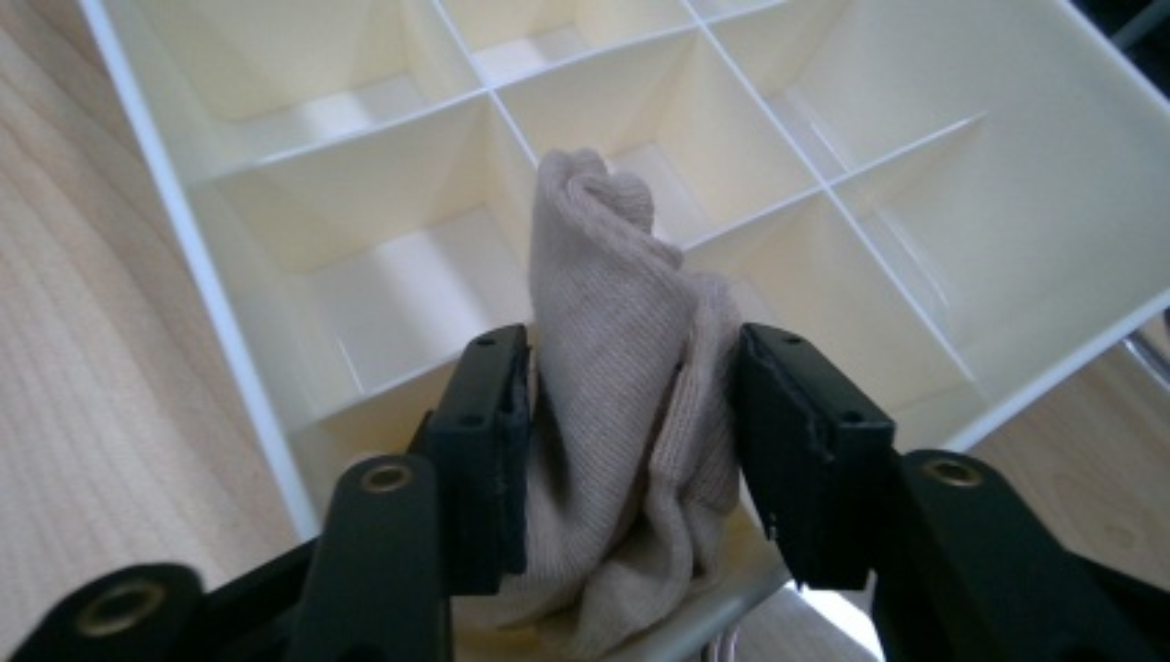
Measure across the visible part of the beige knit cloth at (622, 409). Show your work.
Actual size: about 2.8 cm
Edges: (542, 399), (731, 424)
Size in the image = sqrt((731 - 542)^2 + (424 - 399)^2) = 191 px
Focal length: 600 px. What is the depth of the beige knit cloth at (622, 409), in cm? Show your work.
Distance = focal length * actual size / size in the image = 600 * 2.8 / 191 = 8.8 cm
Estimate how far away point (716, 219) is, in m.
0.19
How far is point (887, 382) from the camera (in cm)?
15.7
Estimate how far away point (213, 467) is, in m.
0.15
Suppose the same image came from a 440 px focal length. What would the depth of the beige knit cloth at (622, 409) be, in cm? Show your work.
Distance = focal length * actual size / size in the image = 440 * 2.8 / 191 = 6.5 cm
